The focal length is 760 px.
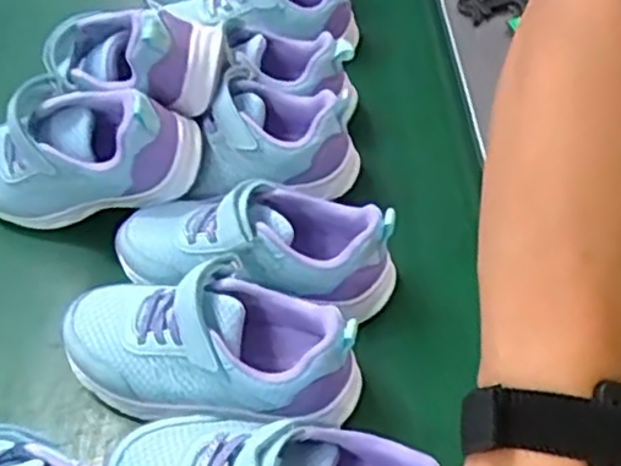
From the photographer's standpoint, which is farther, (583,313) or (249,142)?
(249,142)

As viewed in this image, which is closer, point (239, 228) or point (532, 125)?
point (532, 125)

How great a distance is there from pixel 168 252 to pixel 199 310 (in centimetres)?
8.4

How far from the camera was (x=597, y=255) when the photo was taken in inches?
9.99

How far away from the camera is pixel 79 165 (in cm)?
50.0

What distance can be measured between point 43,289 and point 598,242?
39.3cm

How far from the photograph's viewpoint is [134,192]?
52.1cm

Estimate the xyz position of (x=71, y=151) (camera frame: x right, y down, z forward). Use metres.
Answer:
(-0.155, -0.053, 0.512)

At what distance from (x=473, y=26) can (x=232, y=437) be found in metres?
0.43

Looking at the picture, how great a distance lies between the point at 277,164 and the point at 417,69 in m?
0.21

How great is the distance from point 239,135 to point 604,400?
1.113 feet

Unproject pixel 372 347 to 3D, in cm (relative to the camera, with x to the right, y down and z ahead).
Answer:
(3.8, 7.1, 46.4)

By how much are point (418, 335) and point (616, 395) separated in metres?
0.23

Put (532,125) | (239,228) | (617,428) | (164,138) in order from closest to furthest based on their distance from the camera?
(617,428) → (532,125) → (239,228) → (164,138)

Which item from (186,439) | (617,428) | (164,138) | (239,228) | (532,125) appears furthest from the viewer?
(164,138)

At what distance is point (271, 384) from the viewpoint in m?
0.41

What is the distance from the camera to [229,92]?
1.747 feet

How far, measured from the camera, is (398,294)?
48.9 centimetres

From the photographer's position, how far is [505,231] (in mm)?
272

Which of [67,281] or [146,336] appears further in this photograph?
[67,281]

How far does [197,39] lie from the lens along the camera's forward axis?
0.53 meters

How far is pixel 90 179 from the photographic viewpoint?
0.51 meters

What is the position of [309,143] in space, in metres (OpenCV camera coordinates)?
(0.000, -0.061, 0.523)
